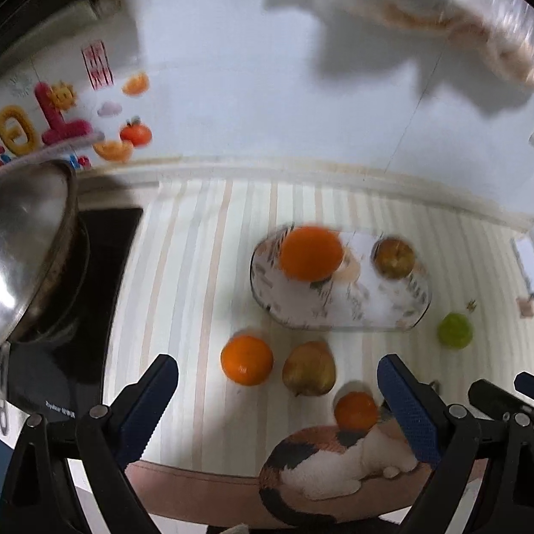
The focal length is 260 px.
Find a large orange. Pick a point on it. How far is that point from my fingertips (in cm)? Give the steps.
Where the fingertips would meet: pixel (274, 348), depth ≈ 13.1 cm
Large orange: pixel (247, 359), depth ≈ 28.4 cm
Ahead = object depth - fingertip depth = 28.4 - 13.1 = 15.3 cm
Right of the fingertips ≈ -3.1 cm
Down from the fingertips ≈ 5.3 cm
Straight-line distance = √(ahead² + right² + down²) = √(15.3² + (-3.1)² + 5.3²) = 16.5 cm
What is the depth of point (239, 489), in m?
0.26
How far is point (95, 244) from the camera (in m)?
0.38
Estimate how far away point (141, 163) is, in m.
0.41
